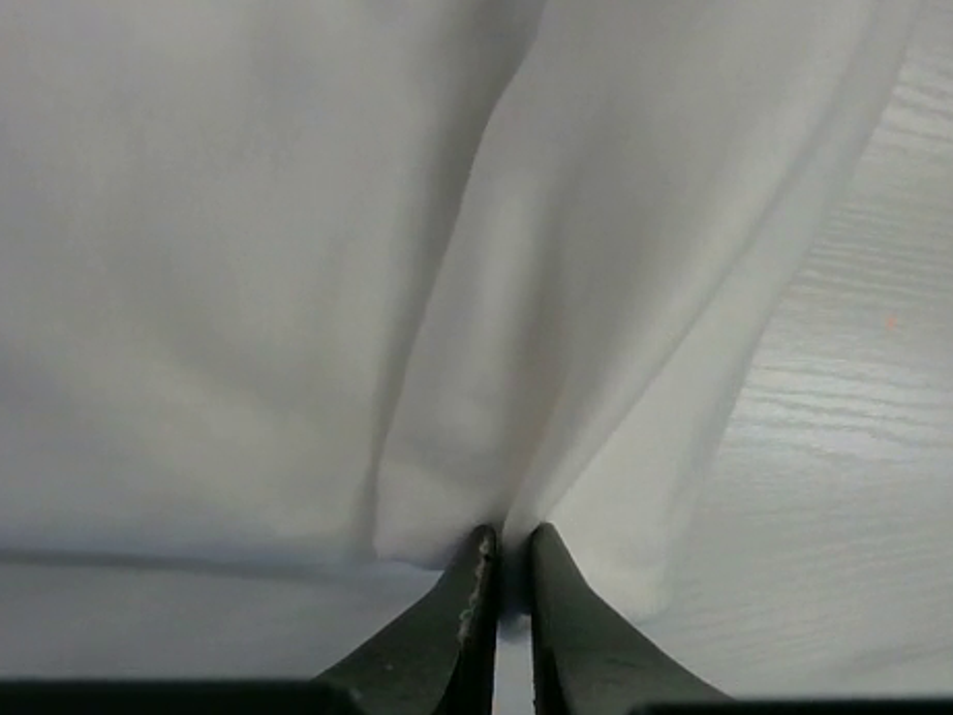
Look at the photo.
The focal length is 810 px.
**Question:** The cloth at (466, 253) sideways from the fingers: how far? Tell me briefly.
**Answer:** Something like 0.008 meters to the left.

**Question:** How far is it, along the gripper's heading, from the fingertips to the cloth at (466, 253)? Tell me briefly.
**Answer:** 0.047 meters or so.

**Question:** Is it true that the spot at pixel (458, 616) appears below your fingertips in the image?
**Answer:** Yes.

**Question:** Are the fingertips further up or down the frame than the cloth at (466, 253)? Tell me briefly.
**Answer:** The fingertips are further down in the frame.

